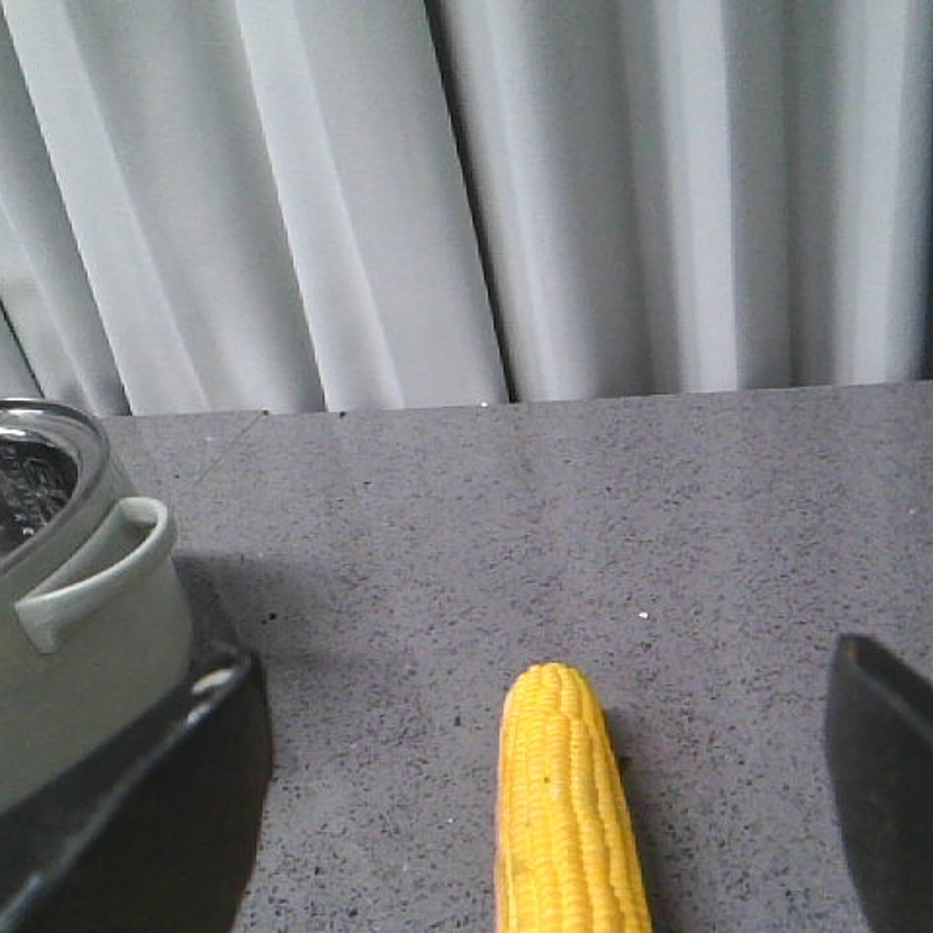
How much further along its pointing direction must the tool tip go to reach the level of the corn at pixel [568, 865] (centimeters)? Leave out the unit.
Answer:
13.9
